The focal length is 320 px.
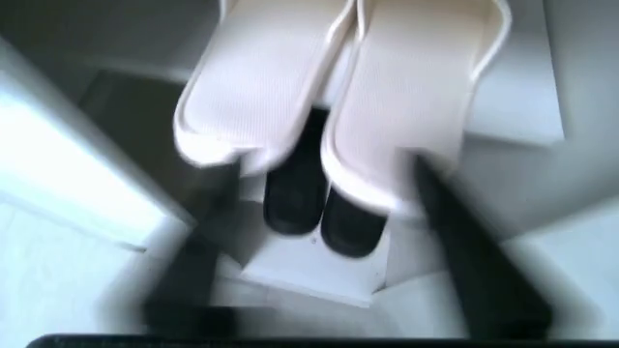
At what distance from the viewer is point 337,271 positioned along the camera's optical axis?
65.9 cm

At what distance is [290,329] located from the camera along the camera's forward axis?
0.688m

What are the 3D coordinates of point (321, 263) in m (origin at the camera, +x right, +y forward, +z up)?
(0.034, 0.663, -0.193)

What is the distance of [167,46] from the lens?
27.0 cm

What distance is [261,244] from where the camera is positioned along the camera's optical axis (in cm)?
66.8

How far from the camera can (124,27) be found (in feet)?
0.899

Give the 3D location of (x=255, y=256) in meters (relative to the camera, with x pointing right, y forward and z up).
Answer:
(-0.105, 0.669, -0.180)

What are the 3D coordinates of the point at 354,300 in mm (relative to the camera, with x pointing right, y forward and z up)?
(103, 664, -272)

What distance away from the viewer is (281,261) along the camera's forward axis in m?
0.669

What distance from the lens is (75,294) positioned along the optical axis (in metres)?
0.760

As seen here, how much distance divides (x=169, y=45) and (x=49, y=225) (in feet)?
2.775

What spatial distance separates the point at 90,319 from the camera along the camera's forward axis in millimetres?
734

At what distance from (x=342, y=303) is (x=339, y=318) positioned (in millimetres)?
34

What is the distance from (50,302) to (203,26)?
82.9 centimetres

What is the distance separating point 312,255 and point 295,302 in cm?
12.1

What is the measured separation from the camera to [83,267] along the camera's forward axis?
0.790 m
